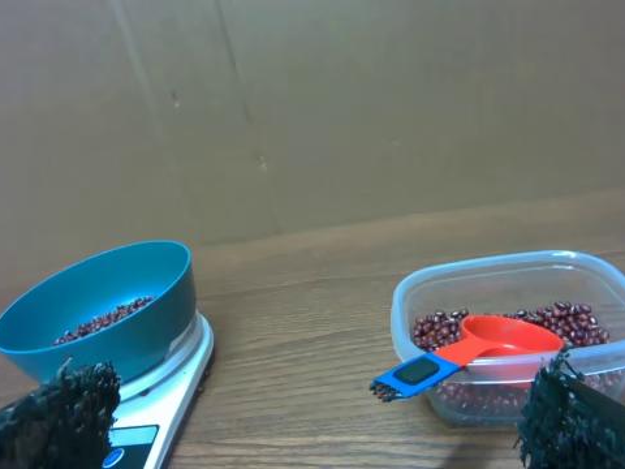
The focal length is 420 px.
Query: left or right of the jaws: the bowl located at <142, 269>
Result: left
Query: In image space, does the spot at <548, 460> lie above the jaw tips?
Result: no
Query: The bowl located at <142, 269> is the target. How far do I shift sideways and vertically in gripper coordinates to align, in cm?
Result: 20 left, 15 down
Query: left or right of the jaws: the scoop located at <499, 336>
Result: right
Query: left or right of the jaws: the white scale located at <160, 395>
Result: left
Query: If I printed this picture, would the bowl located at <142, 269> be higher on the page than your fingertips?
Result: yes
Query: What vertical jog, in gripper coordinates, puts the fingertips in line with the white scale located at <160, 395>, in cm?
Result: 20 down
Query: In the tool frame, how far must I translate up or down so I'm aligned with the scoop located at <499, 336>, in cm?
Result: 11 down
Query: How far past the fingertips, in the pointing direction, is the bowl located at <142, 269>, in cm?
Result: 32
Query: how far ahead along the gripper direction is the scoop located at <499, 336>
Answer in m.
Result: 0.16
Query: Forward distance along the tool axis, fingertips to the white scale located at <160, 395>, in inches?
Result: 7
